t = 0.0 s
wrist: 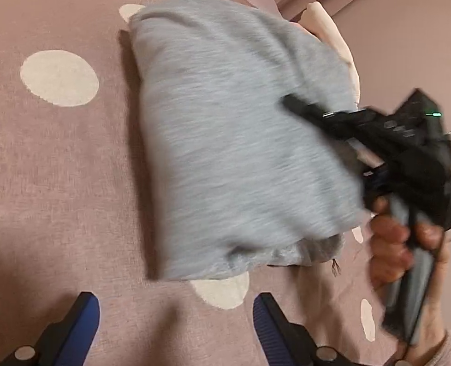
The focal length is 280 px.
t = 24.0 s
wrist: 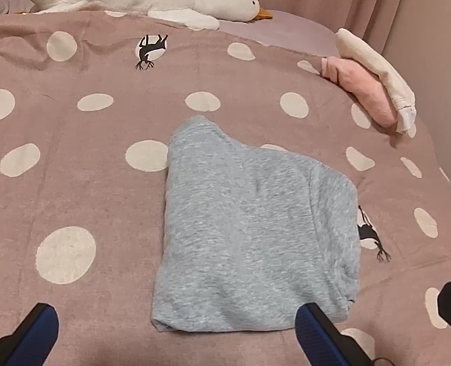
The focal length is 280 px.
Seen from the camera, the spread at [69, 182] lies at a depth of 0.323 meters.
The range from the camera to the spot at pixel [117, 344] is 0.202 meters.
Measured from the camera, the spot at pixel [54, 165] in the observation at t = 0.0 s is 0.139 meters away.
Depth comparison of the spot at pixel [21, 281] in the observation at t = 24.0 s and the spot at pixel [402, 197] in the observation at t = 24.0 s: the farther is the spot at pixel [402, 197] in the observation at t = 24.0 s.
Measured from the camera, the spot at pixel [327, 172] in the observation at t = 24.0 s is 0.329 meters away.
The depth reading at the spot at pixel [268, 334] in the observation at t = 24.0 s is 0.245 meters.
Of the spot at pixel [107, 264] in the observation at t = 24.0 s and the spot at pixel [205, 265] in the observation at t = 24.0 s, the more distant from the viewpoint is the spot at pixel [107, 264] in the observation at t = 24.0 s.
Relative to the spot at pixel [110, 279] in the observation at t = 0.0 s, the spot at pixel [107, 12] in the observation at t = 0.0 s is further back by 0.147 meters.
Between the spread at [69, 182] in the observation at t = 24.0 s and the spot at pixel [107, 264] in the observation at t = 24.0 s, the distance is 0.136 meters.
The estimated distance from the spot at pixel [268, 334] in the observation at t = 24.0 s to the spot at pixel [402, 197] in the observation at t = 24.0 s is 0.404 meters.
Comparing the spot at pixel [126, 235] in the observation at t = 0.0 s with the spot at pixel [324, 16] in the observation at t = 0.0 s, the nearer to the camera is the spot at pixel [126, 235] in the observation at t = 0.0 s.
